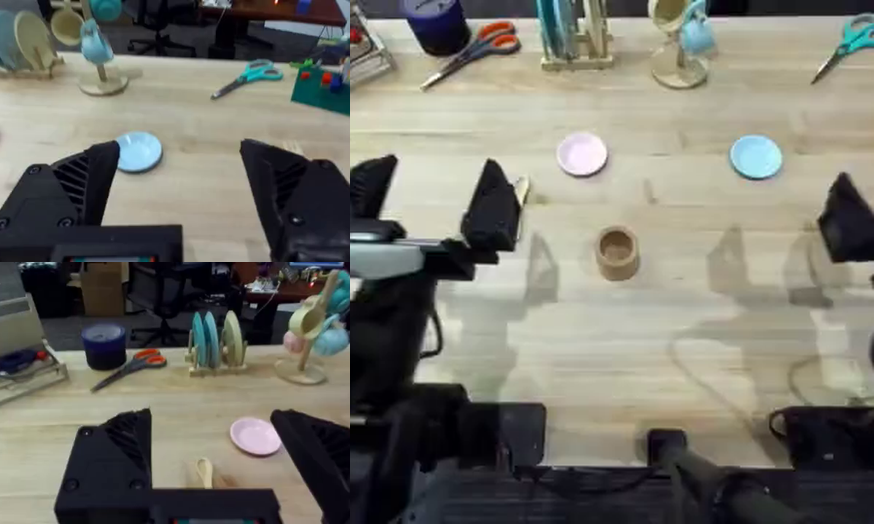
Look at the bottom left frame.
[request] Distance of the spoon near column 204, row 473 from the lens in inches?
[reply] 15.4 inches
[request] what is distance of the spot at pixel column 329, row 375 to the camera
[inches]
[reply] 23.9 inches
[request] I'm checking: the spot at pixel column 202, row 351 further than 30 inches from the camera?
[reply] no
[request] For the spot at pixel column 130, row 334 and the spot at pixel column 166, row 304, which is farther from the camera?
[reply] the spot at pixel column 130, row 334
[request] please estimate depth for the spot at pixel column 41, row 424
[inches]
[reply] 17.6 inches
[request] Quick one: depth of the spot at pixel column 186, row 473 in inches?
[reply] 15.3 inches
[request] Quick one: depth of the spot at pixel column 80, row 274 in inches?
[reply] 110.3 inches
